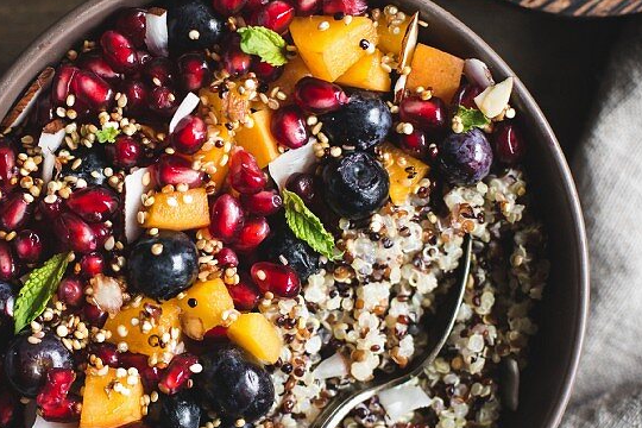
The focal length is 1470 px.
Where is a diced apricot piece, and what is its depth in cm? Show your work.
Location: (331, 43)
Edge pixels: (297, 46), (375, 38)
Span in pixels = √((375 - 297)² + (46 - 38)²) = 78 px
Real span ≈ 1.8 cm
Depth = focal length · real span / span in pixels = 1470 · 1.8 / 78 = 33.9 cm
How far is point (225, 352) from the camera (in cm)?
33.4
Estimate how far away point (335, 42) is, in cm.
33.8
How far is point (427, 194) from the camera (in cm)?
34.9
